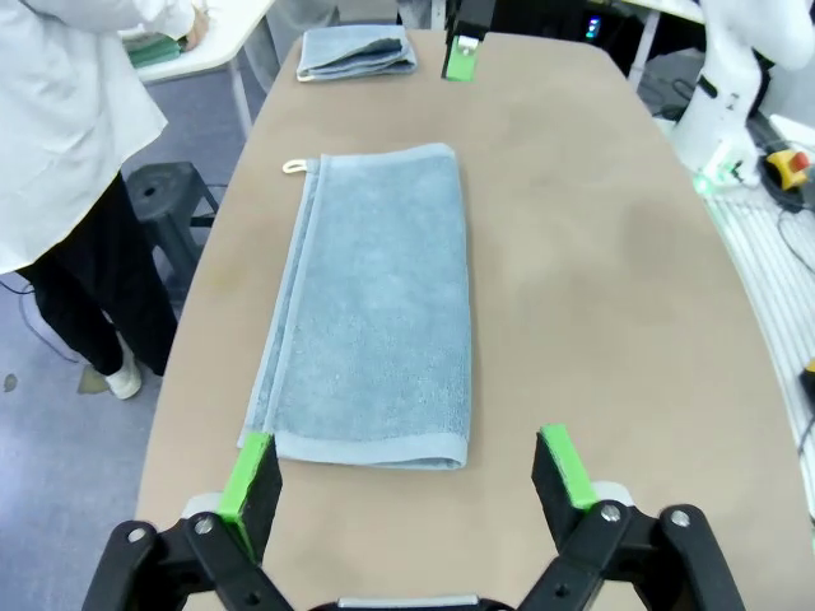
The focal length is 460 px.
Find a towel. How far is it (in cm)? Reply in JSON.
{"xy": [368, 306], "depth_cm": 40.8}
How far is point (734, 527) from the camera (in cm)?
28.8
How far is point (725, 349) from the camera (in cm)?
38.4
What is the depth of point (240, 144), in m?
1.988
